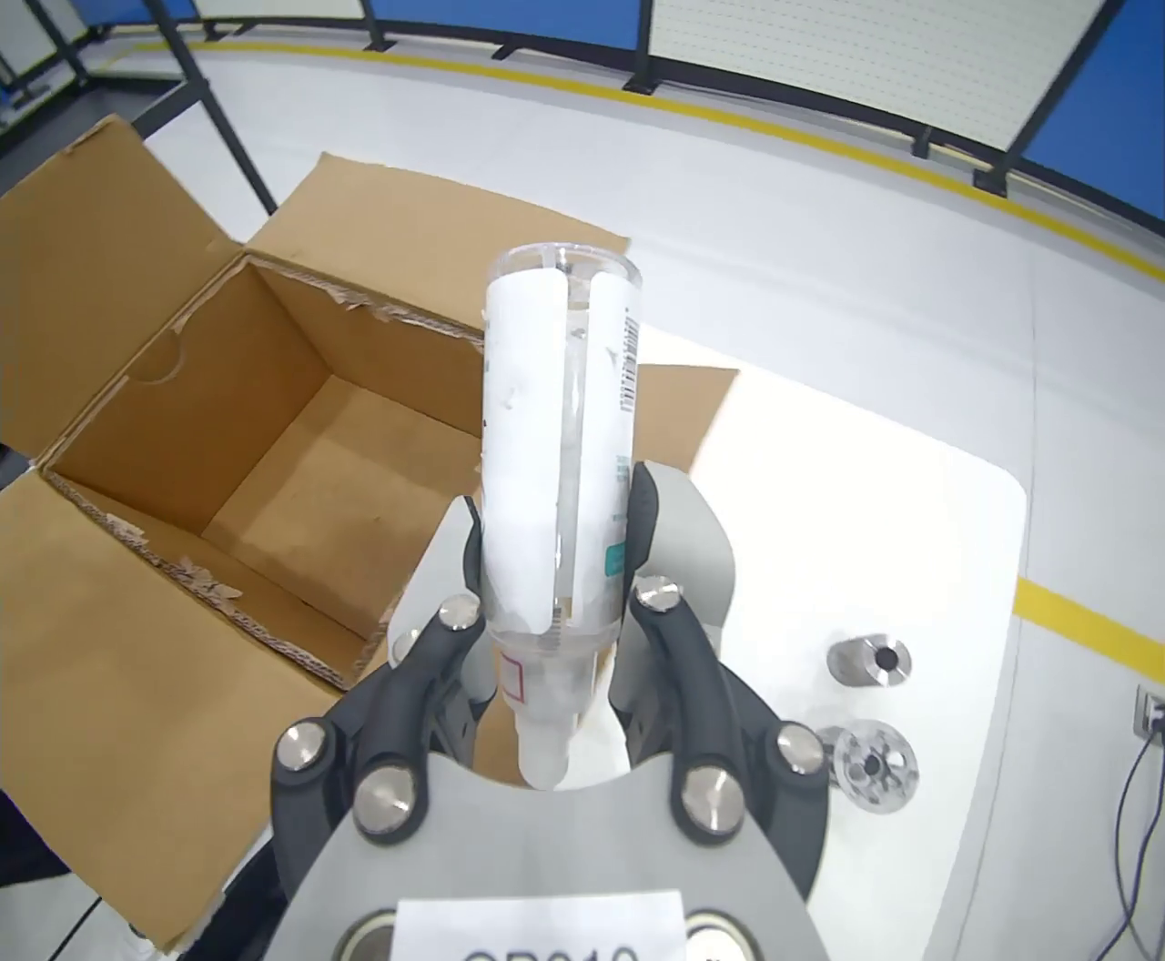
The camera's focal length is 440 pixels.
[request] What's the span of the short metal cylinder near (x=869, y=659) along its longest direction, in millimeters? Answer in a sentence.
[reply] The span of the short metal cylinder near (x=869, y=659) along its longest direction is 61 mm.
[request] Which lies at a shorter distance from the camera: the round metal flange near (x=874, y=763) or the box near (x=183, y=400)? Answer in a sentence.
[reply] For the round metal flange near (x=874, y=763) versus the box near (x=183, y=400), closer to the camera is the round metal flange.
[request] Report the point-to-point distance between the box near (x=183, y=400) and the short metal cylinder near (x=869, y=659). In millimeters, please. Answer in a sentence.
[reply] Between the box near (x=183, y=400) and the short metal cylinder near (x=869, y=659), the distance is 590 mm.
